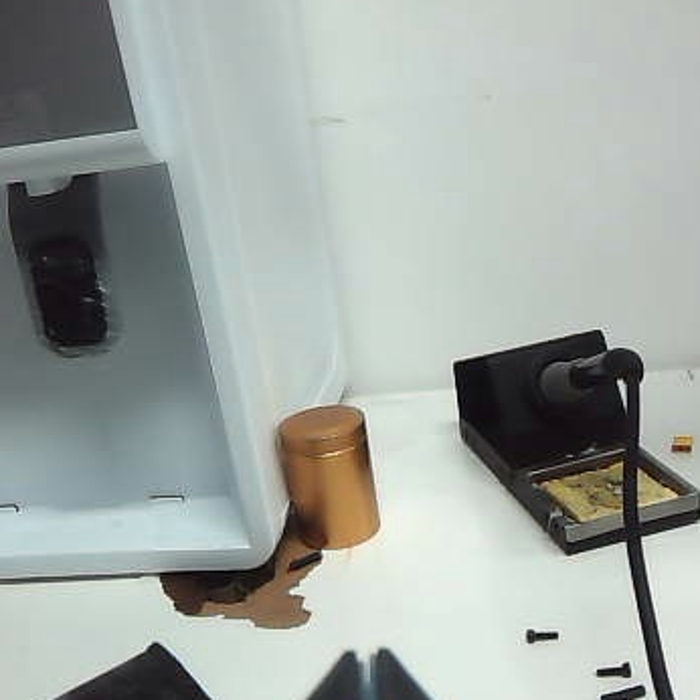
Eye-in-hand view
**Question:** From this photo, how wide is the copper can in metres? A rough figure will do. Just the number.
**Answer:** 0.04

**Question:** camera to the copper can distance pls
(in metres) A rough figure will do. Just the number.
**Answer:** 0.45

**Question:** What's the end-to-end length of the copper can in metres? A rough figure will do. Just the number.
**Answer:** 0.07

